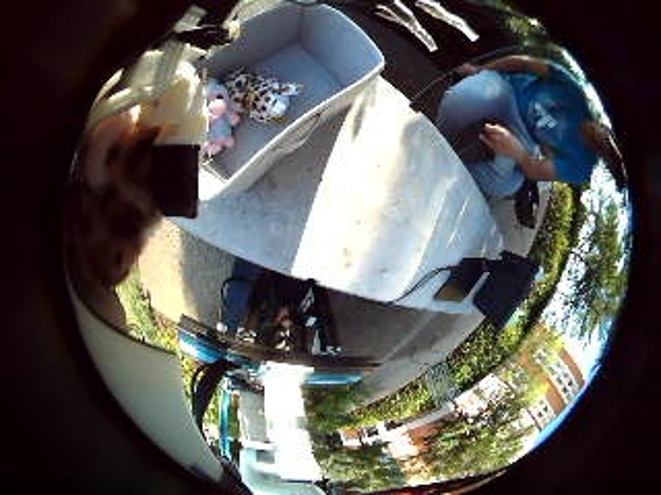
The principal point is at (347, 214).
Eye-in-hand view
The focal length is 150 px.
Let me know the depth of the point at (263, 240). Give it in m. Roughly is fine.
0.37 meters.
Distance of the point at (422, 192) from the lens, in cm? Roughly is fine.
43 centimeters.
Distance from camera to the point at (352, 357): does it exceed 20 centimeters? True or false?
True.
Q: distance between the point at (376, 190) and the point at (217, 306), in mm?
1475 millimeters.
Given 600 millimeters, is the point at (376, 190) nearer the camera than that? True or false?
True.
